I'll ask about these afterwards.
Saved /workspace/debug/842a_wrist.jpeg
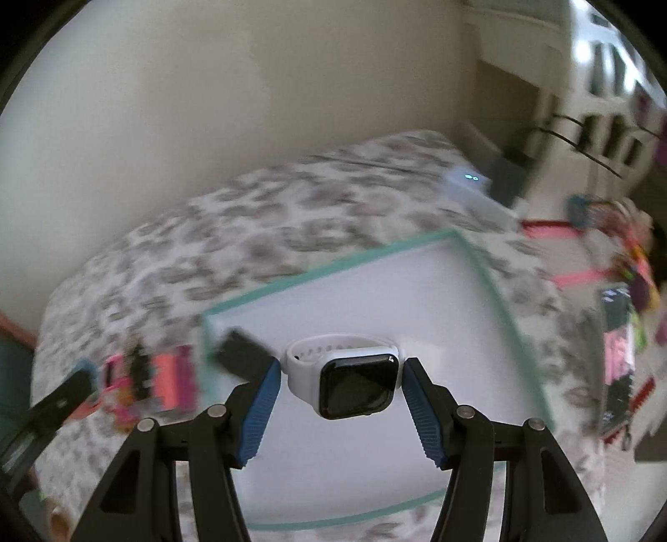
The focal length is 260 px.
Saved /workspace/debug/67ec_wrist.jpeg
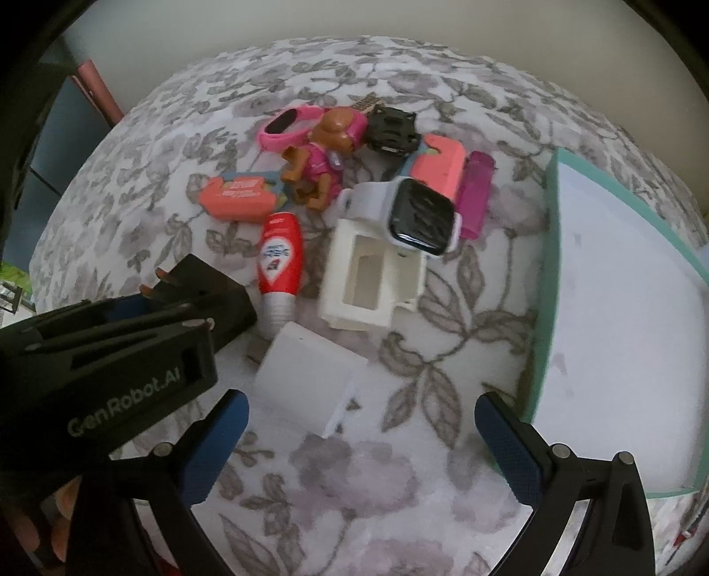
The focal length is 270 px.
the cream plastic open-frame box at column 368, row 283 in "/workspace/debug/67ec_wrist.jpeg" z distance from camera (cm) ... 13.3
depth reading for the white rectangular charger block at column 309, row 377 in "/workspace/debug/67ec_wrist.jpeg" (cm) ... 11.6
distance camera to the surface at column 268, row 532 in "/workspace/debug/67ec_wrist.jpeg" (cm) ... 11.6
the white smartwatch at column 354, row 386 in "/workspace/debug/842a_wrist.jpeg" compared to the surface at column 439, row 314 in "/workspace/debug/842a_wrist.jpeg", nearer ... white smartwatch at column 354, row 386 in "/workspace/debug/842a_wrist.jpeg"
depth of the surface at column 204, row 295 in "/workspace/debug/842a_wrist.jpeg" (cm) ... 30.3
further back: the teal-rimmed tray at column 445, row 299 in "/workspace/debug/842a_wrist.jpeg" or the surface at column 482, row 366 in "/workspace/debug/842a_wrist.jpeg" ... teal-rimmed tray at column 445, row 299 in "/workspace/debug/842a_wrist.jpeg"
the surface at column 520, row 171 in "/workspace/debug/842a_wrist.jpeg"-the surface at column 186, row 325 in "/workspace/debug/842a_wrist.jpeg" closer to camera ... surface at column 520, row 171 in "/workspace/debug/842a_wrist.jpeg"
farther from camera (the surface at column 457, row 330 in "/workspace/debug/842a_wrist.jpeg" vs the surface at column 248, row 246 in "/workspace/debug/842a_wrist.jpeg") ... surface at column 248, row 246 in "/workspace/debug/842a_wrist.jpeg"
